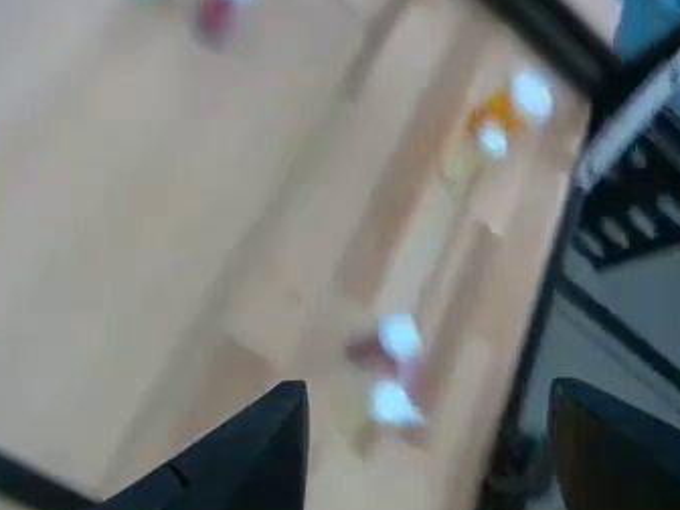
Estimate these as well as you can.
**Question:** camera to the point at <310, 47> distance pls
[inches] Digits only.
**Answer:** 19.2

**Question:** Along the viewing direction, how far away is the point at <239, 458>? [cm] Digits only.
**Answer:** 7.5

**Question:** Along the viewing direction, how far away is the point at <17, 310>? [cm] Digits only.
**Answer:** 34.0

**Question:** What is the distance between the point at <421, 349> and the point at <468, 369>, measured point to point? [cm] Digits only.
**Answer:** 4.7

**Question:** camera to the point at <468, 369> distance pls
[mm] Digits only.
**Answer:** 526

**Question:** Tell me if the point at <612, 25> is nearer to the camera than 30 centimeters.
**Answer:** no

